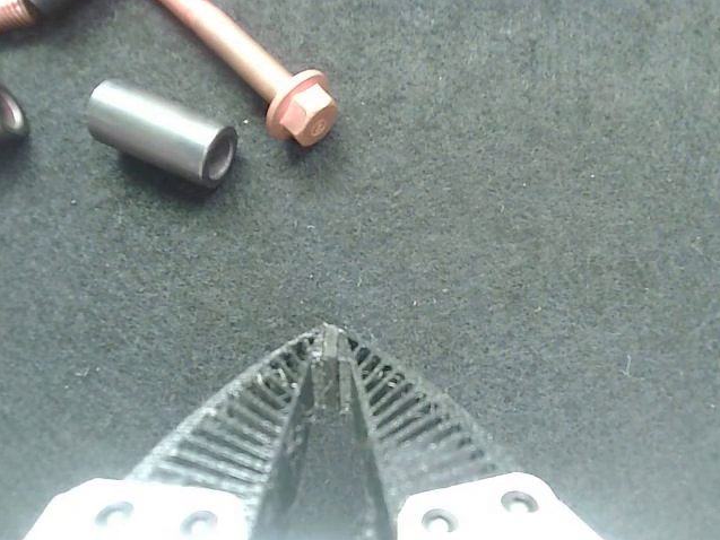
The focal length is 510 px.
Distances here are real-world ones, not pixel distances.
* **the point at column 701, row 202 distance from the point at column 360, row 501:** 12.3 cm
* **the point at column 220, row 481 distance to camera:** 8.3 cm
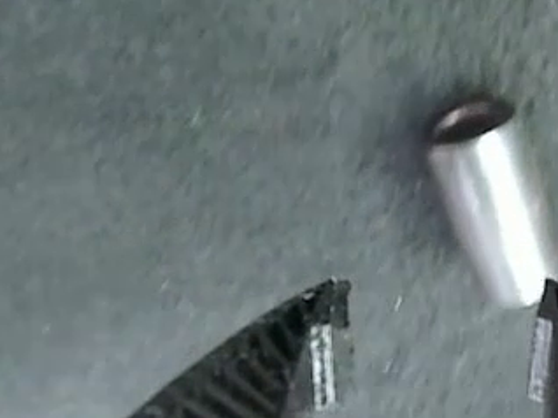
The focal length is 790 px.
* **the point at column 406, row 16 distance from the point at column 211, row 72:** 3.7 cm
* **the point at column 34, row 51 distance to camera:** 15.3 cm
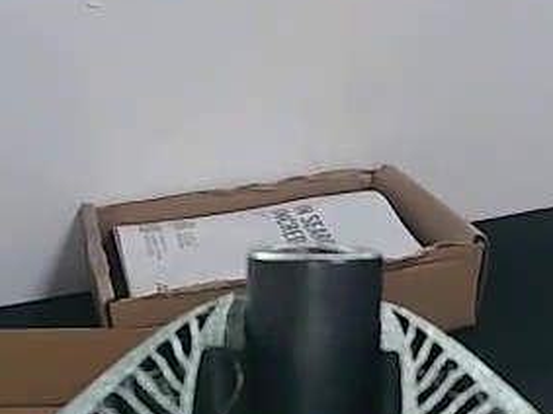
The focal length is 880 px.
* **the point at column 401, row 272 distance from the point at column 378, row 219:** 5.8 cm
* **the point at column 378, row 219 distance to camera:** 47.3 cm
